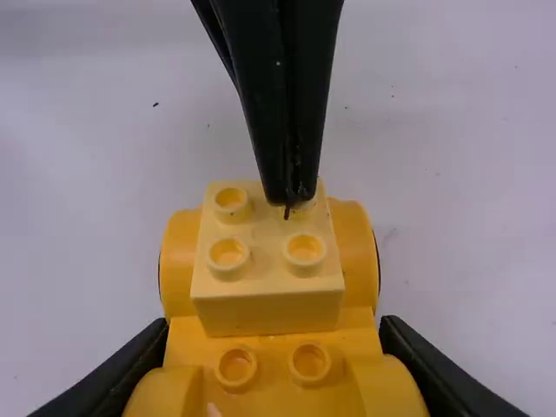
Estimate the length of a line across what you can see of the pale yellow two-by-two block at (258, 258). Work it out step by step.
Actual span ~ 3.4 cm
Edges: (195, 258), (339, 258)
Span in pixels = 339 - 195 = 144 px
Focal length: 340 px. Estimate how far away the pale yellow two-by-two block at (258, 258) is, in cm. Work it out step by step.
Depth = focal length * actual span / span in pixels = 340 * 3.4 / 144 = 8.0 cm
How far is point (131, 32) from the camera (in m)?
0.248
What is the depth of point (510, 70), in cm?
19.7
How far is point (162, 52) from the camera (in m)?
0.226
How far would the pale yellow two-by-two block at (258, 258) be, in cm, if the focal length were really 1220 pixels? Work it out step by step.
Depth = focal length * actual span / span in pixels = 1220 * 3.4 / 144 = 28.8 cm
